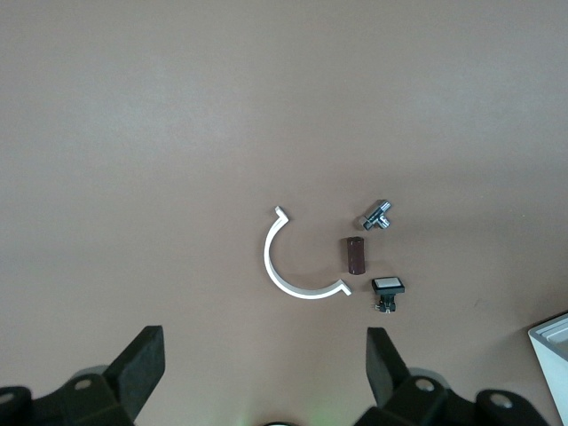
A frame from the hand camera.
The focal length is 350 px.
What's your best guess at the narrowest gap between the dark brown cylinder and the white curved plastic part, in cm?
2.0
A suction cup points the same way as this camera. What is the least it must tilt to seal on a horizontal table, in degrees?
11
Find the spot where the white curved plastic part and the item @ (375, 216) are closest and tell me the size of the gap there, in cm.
9.4
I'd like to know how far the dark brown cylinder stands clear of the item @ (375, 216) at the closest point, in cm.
1.6
